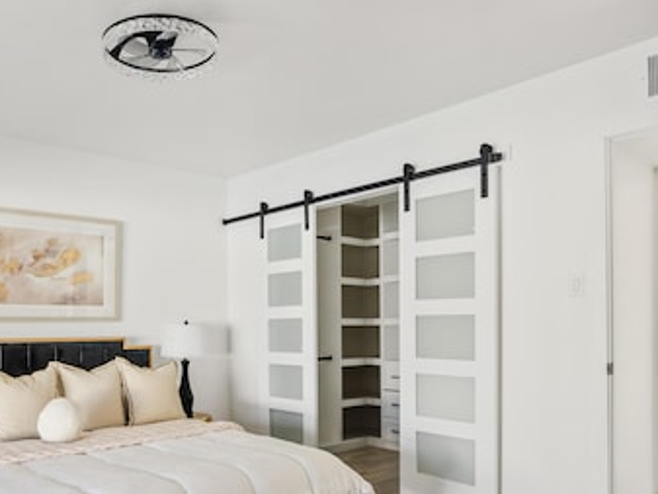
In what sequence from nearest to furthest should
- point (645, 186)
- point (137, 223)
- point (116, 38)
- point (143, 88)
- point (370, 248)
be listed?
1. point (116, 38)
2. point (143, 88)
3. point (645, 186)
4. point (137, 223)
5. point (370, 248)

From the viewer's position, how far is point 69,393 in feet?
11.6

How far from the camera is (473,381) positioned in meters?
3.84

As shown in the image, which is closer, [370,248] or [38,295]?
[38,295]

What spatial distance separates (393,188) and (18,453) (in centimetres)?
300

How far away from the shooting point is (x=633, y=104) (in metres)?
3.45

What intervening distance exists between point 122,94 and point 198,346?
2034 mm

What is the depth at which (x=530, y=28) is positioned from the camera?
3163 mm

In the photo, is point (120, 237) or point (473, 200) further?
point (120, 237)

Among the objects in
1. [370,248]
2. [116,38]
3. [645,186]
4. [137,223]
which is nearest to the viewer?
[116,38]

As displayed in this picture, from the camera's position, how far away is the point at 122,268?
4784 millimetres

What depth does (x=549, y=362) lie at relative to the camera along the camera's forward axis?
142 inches

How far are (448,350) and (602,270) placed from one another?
991 millimetres

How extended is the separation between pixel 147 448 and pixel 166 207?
104 inches

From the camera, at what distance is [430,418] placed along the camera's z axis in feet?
13.2

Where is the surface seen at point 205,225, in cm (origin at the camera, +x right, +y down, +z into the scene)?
(-114, -20, 552)

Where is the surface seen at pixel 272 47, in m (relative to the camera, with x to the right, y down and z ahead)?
(-0.30, -0.98, 3.13)

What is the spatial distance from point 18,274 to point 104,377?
3.67 ft

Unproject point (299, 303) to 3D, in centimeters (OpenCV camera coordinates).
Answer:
(-26, 48, 504)

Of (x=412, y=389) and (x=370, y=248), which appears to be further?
(x=370, y=248)

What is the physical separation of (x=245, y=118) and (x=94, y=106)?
984 mm

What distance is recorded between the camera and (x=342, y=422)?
6038mm

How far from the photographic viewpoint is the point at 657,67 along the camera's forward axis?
3368 millimetres
